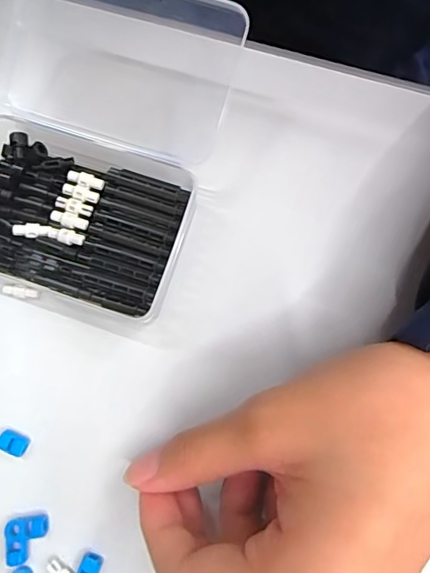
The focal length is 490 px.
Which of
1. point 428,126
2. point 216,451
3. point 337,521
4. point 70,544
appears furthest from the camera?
point 428,126

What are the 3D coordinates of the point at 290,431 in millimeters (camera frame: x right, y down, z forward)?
(23, 44, 155)

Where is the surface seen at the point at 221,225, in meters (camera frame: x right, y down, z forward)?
(0.003, -0.028, 0.223)

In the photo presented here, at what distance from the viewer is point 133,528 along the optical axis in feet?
0.663

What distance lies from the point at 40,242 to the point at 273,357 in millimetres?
109

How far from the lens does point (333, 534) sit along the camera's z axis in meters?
0.135

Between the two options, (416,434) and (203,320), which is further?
(203,320)

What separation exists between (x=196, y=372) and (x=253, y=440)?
5.7 cm

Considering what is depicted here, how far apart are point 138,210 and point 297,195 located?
0.239ft

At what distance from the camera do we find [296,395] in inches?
6.36

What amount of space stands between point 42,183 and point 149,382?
98mm

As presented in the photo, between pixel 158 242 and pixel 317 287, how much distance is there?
72mm

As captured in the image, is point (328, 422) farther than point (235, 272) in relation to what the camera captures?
No

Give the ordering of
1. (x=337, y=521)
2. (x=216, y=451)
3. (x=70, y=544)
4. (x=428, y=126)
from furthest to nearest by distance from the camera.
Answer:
(x=428, y=126) → (x=70, y=544) → (x=216, y=451) → (x=337, y=521)

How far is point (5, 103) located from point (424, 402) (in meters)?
0.219

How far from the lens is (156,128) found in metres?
0.228

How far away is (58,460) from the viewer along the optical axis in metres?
0.207

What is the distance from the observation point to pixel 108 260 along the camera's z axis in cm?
20.1

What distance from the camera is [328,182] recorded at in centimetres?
22.3

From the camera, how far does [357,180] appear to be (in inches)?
8.80

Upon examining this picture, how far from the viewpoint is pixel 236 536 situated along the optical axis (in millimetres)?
186

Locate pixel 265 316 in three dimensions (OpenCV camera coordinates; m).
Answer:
(0.022, 0.012, 0.216)

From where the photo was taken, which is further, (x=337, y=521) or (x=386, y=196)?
(x=386, y=196)
